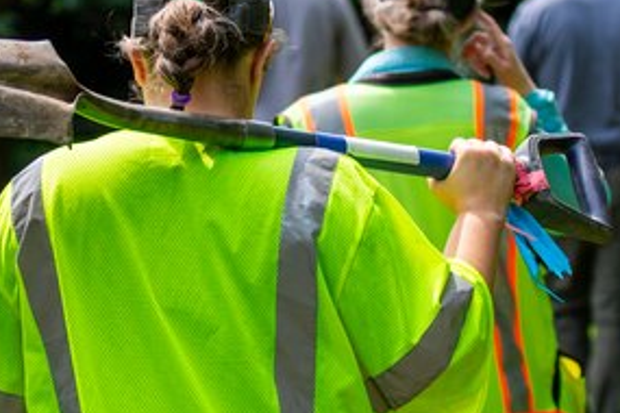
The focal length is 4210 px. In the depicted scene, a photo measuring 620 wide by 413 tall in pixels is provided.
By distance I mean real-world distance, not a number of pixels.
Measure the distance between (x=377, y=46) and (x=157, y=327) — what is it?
3.64 m

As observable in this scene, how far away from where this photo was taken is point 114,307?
6.43 m

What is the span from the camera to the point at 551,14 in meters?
16.2

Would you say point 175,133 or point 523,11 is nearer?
point 175,133

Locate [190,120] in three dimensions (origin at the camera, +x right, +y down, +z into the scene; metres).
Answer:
(-0.18, -0.13, 6.23)

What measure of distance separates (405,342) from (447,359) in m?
0.10

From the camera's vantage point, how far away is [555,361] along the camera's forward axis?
930 cm

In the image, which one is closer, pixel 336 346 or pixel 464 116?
pixel 336 346

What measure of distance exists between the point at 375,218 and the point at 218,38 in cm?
38

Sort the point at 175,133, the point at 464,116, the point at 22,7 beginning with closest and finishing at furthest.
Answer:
the point at 175,133 < the point at 464,116 < the point at 22,7

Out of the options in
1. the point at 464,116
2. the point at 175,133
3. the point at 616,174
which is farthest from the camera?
the point at 616,174

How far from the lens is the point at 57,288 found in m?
6.51

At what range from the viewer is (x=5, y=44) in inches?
243

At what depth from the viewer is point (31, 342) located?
658 cm

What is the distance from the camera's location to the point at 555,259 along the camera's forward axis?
730 cm

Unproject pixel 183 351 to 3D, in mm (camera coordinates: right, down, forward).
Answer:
(-190, 218, 6332)

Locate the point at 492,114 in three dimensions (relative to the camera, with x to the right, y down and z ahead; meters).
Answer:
(0.39, -0.20, 8.95)

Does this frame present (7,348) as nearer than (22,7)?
Yes

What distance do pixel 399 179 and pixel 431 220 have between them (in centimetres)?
18

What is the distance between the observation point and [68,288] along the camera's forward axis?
648cm

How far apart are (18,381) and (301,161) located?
61 centimetres

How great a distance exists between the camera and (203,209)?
20.9 feet

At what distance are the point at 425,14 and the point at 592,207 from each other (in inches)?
63.6
